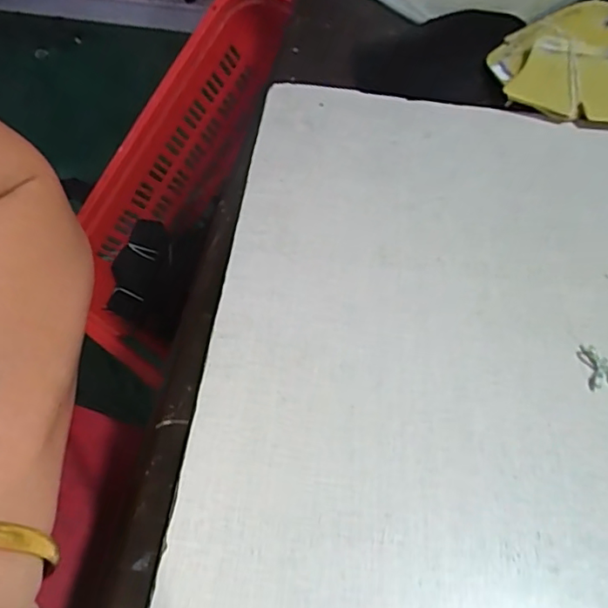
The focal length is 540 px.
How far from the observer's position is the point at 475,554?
0.755 ft

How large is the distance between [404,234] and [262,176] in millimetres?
107

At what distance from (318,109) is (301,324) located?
0.671 ft

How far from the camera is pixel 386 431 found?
0.870ft

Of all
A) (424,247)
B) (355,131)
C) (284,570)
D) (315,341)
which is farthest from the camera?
(355,131)

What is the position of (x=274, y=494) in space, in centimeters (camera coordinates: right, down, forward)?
(-1.3, 8.7, 24.3)

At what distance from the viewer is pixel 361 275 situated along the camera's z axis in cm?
32.7

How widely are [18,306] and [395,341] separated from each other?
0.603ft

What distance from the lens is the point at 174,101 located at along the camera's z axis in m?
0.868

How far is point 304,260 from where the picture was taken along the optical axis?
1.097ft

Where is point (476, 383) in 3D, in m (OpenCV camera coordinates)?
(0.092, 0.042, 0.284)

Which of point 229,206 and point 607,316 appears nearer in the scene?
point 607,316

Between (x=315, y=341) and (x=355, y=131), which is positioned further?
(x=355, y=131)

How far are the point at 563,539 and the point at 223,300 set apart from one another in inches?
8.20

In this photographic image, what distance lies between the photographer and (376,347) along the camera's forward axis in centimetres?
29.6

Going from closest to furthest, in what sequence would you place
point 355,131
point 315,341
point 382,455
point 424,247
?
point 382,455, point 315,341, point 424,247, point 355,131

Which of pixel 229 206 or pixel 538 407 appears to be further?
pixel 229 206

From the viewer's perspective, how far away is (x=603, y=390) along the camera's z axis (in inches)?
11.16

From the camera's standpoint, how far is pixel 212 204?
93.1 cm

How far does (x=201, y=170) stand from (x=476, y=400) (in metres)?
0.732

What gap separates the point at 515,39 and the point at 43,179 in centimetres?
38.0

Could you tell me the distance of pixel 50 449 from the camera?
20.7 centimetres

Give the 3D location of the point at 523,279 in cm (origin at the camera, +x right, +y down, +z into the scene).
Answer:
(13.5, -1.5, 33.0)
